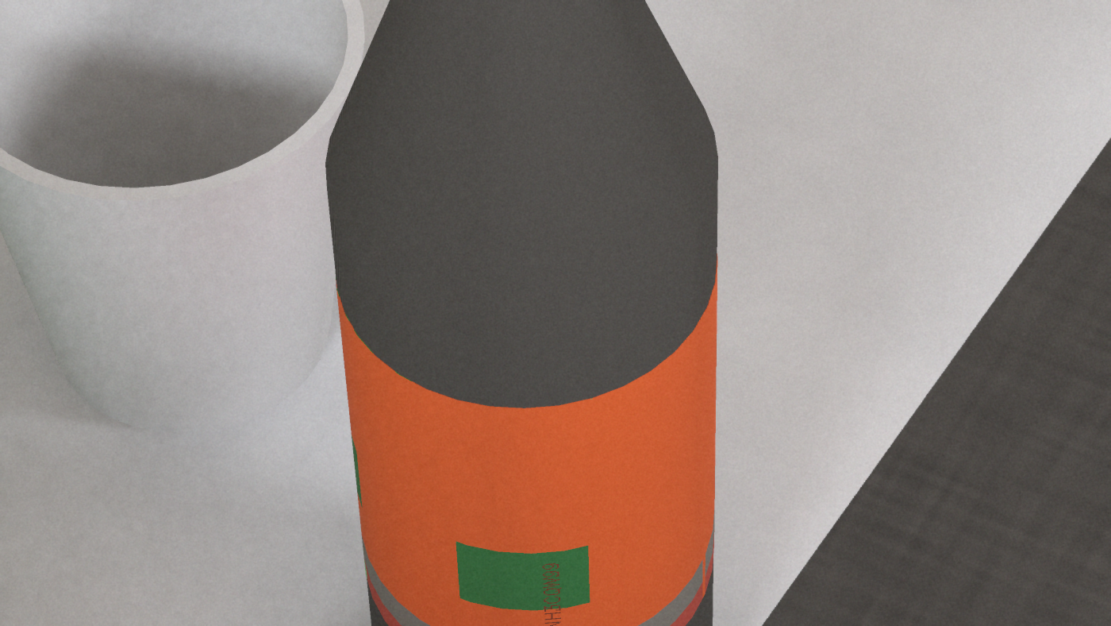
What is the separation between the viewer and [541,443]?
0.598m

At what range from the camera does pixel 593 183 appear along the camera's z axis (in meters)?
0.566

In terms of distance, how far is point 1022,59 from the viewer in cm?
79.6

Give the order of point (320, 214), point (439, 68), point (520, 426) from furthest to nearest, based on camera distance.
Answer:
1. point (320, 214)
2. point (520, 426)
3. point (439, 68)

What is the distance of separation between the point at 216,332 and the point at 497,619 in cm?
10.3

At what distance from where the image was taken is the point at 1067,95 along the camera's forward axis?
789 mm

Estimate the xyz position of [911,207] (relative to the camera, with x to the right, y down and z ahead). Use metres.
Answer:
(0.071, -0.021, 0.770)

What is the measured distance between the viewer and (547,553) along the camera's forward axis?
0.619m

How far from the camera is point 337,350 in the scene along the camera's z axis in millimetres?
749

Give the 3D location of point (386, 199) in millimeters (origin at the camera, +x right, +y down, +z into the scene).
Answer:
(-25, -17, 574)

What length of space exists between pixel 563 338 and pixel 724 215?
0.194 m

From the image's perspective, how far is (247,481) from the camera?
2.393 feet

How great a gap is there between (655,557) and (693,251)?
6.7 cm

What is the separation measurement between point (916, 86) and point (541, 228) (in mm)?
239

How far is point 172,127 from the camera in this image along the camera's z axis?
2.466 feet

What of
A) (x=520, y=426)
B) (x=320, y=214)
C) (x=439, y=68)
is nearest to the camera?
(x=439, y=68)

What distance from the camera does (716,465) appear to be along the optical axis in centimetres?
72.9

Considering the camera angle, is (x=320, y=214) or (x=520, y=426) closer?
(x=520, y=426)

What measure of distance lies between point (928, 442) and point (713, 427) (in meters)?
0.108

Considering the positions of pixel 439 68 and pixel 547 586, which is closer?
pixel 439 68

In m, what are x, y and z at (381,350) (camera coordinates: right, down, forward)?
(-0.027, 0.006, 0.596)

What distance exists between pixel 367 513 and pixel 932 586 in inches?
4.83
